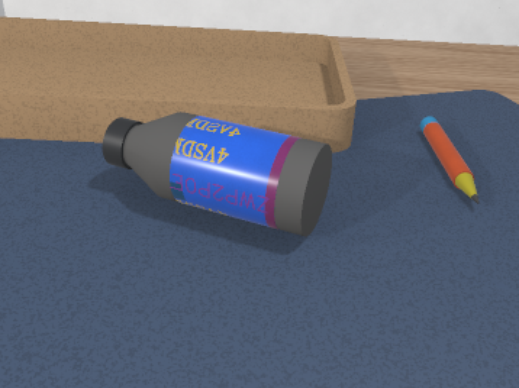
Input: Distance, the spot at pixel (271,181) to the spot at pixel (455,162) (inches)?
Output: 5.9
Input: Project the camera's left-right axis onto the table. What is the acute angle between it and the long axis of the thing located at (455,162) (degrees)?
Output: 90
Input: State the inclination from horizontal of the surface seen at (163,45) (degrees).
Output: 89
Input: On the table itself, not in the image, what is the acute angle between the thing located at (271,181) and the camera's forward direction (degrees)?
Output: 68
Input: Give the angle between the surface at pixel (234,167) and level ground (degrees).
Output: 55
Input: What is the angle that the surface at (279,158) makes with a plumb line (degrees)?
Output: 58
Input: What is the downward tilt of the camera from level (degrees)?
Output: 32
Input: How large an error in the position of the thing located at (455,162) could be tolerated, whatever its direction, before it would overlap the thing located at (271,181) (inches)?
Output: 3.6
